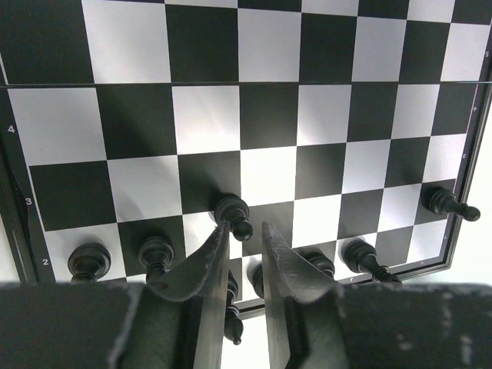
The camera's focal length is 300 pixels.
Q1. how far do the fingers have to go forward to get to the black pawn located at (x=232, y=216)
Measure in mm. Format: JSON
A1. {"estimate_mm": 14}

